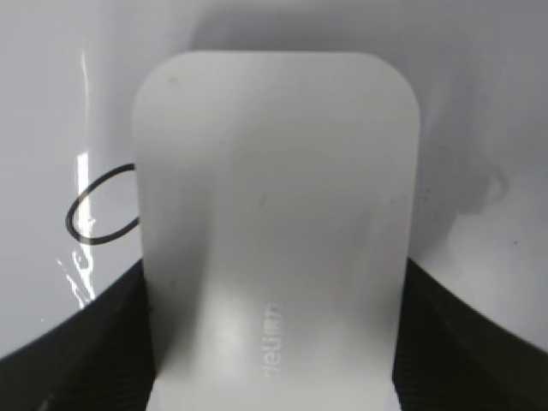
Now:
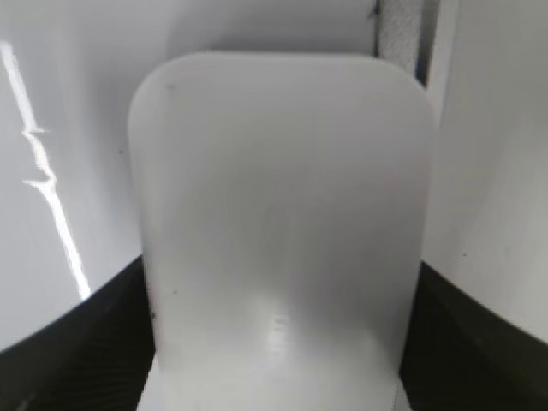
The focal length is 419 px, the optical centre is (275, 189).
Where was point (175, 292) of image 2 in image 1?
moved
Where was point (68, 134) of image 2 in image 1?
[454, 277]
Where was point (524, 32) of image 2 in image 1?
out of view
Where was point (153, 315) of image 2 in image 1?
on the gripper
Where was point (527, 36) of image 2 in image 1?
out of view
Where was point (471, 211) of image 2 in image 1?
out of view
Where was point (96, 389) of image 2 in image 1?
on the gripper
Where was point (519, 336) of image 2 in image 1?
on the gripper
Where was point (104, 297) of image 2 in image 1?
on the gripper
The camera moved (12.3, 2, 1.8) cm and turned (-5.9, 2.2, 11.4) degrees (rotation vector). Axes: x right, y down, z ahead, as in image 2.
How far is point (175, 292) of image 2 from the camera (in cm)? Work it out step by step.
Match in image 1: it moved, so can't triangulate
Estimated depth ≈ 9.8 cm
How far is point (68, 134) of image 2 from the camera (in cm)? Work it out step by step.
Match in image 1: (454, 277)
Lens distortion: small
Without the rotation = (454, 277) rotated by (5.9, -2.2, -11.4) degrees = (443, 198)
Parallax in x = 443 - 68 = 375 px
Pixels from centre = 443 - 275 = 168 px
Depth = (focal length × move right - pixels from centre × move ahead) / parallax = (419 × 12.3 - 168 × 1.8) / 375 = (5153.7 - 302.4) / 375 = 4851.3 / 375 = 12.9 cm
